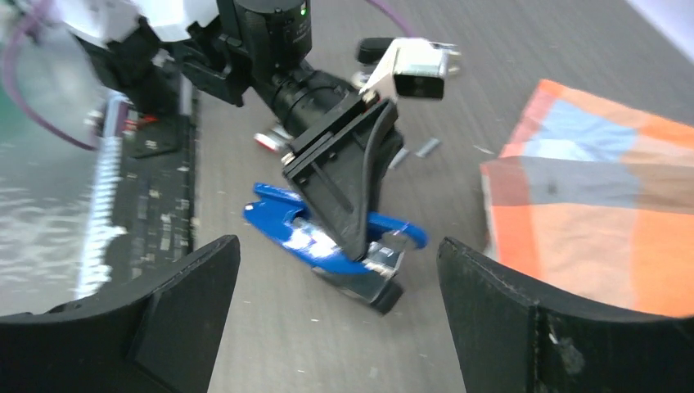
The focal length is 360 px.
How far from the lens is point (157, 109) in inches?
20.51

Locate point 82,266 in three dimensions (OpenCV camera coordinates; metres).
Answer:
(-0.314, 0.079, 0.422)

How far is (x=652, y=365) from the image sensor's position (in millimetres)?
50

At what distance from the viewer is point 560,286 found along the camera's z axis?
300mm

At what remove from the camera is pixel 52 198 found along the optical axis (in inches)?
18.81

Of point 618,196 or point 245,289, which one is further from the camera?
point 245,289

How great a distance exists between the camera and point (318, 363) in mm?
346

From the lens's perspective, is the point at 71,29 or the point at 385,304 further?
the point at 71,29

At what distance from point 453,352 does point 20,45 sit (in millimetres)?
912

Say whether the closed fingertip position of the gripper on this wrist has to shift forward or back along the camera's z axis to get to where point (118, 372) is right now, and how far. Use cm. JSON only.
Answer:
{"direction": "back", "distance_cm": 7.9}

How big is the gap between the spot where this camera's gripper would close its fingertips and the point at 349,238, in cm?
11.2

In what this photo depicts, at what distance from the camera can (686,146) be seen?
410mm

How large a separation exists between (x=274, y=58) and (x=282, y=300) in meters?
0.242

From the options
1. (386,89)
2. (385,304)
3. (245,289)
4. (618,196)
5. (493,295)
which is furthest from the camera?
(245,289)

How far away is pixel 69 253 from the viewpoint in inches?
17.05

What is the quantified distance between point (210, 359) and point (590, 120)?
1.647 ft

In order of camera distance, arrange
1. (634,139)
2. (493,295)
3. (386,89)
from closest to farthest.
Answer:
(493,295) < (386,89) < (634,139)

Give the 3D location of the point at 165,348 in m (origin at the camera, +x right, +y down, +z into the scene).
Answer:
(-0.045, 0.037, 0.089)

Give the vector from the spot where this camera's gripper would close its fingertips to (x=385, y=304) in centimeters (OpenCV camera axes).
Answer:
(3.4, 5.6, 10.2)

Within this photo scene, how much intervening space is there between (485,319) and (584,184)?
0.296 m

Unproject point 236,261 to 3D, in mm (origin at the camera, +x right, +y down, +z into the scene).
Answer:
(-45, 26, 150)

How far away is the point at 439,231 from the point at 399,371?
15.4cm

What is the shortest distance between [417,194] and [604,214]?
0.606 feet

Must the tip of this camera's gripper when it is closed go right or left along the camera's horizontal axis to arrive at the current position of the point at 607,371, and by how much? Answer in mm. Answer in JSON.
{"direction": "right", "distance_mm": 46}

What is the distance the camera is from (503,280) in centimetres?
9.3

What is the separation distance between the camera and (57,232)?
0.450m

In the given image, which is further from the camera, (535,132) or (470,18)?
(470,18)
